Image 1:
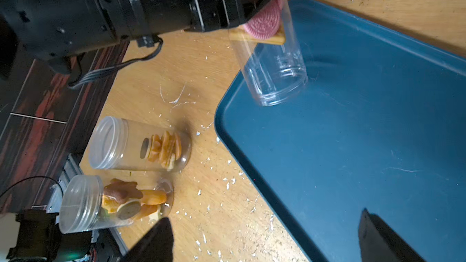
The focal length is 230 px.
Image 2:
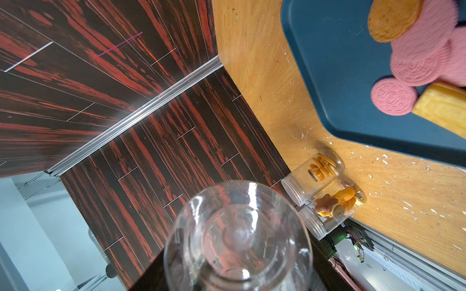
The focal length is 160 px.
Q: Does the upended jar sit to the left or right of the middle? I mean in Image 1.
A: left
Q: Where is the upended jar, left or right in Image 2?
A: right
